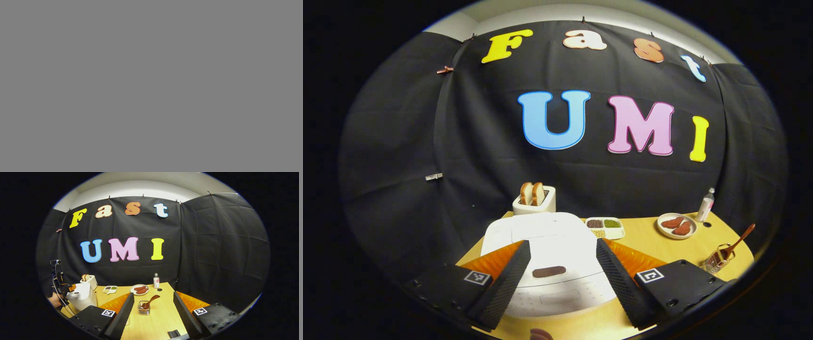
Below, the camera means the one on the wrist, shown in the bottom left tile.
A string stretched from pixel (123, 263) to the chopstick holder @ (143, 308) would measure sixty-eight centimetres.
Measured from the camera, the chopstick holder @ (143, 308) is forty centimetres away.
As far as I can tell, the wooden spoon @ (150, 300) is forty-three centimetres from the camera.
From where the picture was taken, pixel (120, 207) is about eighty-seven centimetres away.
Measured from the camera, pixel (104, 301) is fifty-three centimetres away.
Straight-line distance, the wooden spoon @ (150, 300) to pixel (196, 211): one hundred twenty-five centimetres.
From the lens, pixel (132, 228) is about ninety-four centimetres away.
The distance of pixel (164, 244) from pixel (197, 211) is about seventy-three centimetres.
